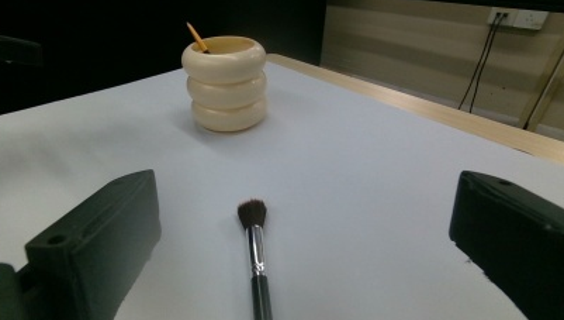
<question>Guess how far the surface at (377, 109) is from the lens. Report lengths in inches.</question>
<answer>Looks like 17.2 in.</answer>
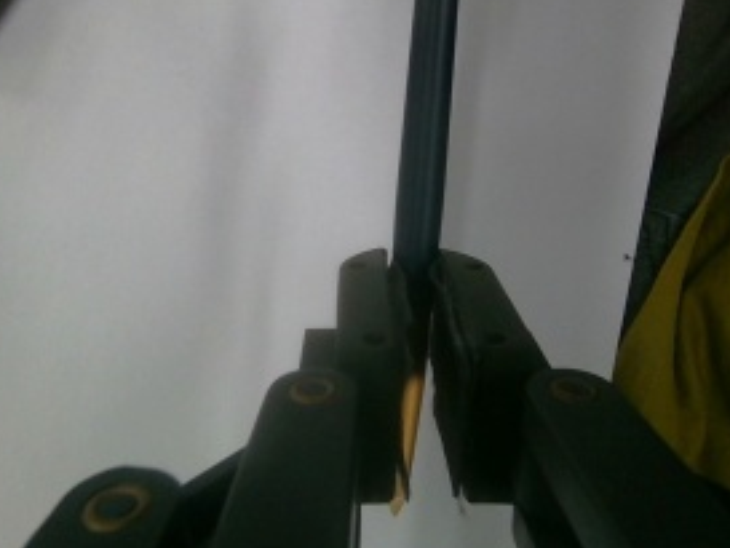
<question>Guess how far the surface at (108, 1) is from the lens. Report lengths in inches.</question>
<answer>Looks like 6.4 in.</answer>
